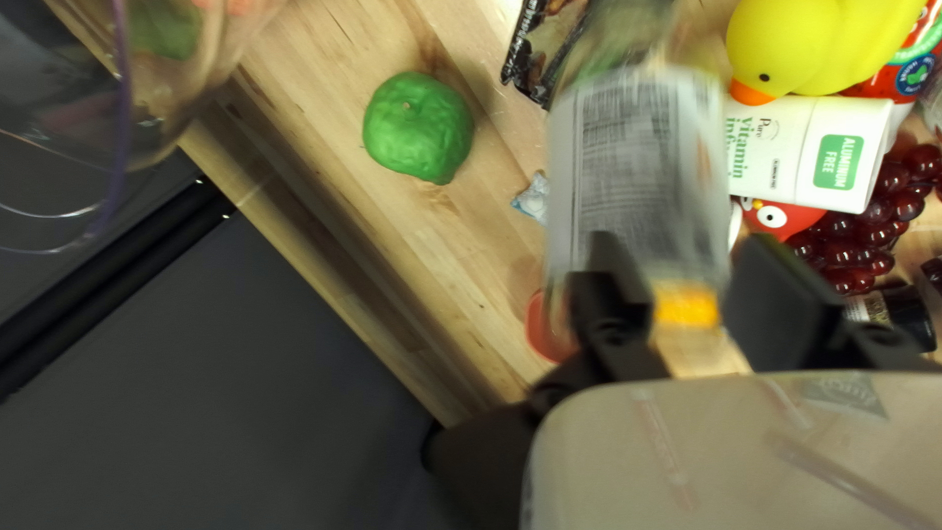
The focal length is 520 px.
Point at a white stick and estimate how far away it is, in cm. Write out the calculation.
Location: (802, 154)
Edge pixels: (805, 206), (811, 97)
Apparent span = √((811 - 805)² + (206 - 97)²) = 109 px
True span ≈ 5.4 cm
Depth = focal length · true span / apparent span = 520 · 5.4 / 109 = 25.8 cm
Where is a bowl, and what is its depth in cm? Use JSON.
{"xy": [88, 146], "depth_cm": 45.9}
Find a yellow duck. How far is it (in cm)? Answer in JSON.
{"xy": [817, 45], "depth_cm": 22.6}
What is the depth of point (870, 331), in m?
0.11
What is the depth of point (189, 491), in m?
0.47
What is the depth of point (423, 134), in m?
0.33
